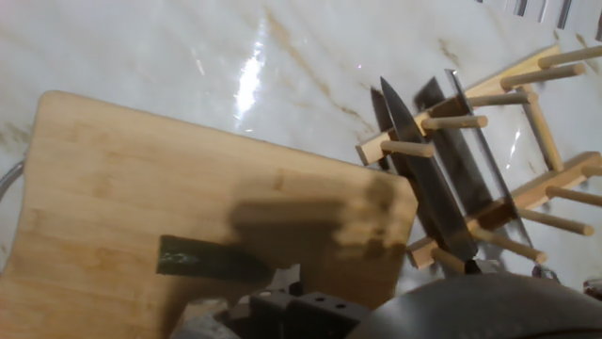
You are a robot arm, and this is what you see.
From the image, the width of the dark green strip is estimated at 2.9 cm.
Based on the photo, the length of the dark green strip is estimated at 9.1 cm.
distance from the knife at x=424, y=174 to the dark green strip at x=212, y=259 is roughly 19.6 cm
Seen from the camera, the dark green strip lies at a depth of 35.0 cm.
